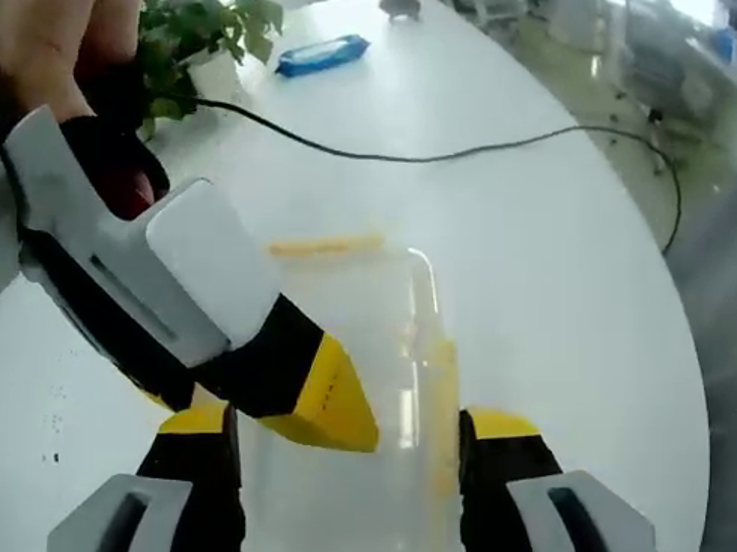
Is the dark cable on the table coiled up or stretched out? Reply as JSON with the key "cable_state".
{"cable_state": "stretched out"}
What distance is the white table located at <516, 244> from the camera at? In centimetres, please. Just the number.
22.9
What's the straight distance from the white table located at <516, 244> over to the blue pack located at <324, 54>? In centimetres, please. Just the number.
49.4
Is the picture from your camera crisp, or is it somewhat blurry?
It's somewhat blurry, with soft edges and little fine detail.
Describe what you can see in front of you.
A clear, shallow plastic container sits on a white table with a curved edge, with yellow strips beside it and grippers with yellow tips around it, one of them held by a hand. Further back are a leafy green plant, a blue packet and a dark cable running across the table. Beyond the table's edge is a blurry floor with other furniture or equipment.
